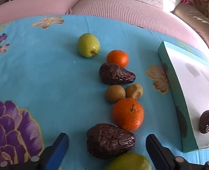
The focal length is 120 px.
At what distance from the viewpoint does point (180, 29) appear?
43.7 centimetres

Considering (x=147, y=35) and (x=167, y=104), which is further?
(x=147, y=35)

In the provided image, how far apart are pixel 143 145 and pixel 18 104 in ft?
0.568

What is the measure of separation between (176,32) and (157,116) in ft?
1.448

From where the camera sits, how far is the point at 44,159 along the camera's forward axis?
0.064m

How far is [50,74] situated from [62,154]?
11.9cm

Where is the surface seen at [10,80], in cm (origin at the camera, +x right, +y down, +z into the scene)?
(-15.0, -1.3, 14.7)

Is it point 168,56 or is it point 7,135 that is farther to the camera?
point 168,56

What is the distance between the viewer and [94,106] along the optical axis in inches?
5.89

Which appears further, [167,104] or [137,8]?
[137,8]

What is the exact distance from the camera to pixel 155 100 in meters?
0.176

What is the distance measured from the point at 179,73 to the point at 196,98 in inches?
2.65

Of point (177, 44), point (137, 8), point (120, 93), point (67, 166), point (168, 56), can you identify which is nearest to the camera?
point (67, 166)

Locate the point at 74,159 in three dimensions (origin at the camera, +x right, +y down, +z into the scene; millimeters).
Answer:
(-33, 78, 106)

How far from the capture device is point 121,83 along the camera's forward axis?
6.95 inches

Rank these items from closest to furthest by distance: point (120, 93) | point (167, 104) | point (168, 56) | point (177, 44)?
point (120, 93)
point (167, 104)
point (168, 56)
point (177, 44)

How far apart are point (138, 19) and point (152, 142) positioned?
16.71 inches

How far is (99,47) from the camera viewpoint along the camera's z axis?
197 mm

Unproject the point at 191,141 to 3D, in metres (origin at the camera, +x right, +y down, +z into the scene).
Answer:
(0.120, 0.071, 0.117)

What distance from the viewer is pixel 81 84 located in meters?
0.167

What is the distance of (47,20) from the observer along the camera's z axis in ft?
0.877

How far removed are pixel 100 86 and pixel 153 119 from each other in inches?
3.56

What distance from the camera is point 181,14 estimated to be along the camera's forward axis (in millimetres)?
665
